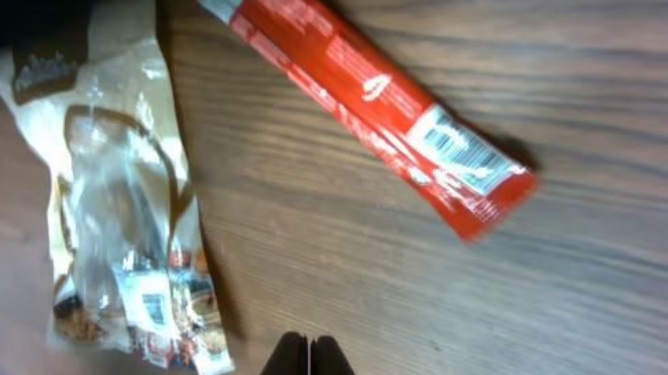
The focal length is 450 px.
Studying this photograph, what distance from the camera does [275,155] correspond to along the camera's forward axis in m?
0.199

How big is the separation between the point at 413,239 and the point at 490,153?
48 mm

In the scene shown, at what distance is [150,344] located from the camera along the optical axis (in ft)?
0.844

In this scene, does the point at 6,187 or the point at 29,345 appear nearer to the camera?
the point at 6,187

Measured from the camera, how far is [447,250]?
0.571ft

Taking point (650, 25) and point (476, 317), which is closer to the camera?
point (650, 25)

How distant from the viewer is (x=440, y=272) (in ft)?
0.585

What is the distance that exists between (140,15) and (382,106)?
121mm

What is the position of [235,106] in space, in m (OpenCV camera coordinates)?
(-0.045, -0.037, 0.201)

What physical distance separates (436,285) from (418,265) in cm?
1.0

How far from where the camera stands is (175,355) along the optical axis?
9.80 inches

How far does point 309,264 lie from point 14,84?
0.194 meters

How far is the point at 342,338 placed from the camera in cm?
21.6

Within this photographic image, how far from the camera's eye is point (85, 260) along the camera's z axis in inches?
10.59

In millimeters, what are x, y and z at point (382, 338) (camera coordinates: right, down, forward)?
(22, 69, 203)

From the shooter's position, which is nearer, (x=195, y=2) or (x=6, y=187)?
(x=195, y=2)

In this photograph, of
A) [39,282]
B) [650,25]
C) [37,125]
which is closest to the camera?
[650,25]

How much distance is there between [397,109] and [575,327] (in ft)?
0.325

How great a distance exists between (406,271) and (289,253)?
0.059 meters

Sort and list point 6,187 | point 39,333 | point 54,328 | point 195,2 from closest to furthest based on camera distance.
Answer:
point 195,2, point 54,328, point 6,187, point 39,333

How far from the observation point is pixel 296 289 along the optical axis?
0.722 ft

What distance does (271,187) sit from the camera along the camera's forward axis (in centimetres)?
20.7

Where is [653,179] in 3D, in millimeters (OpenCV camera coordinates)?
(94, -2, 134)
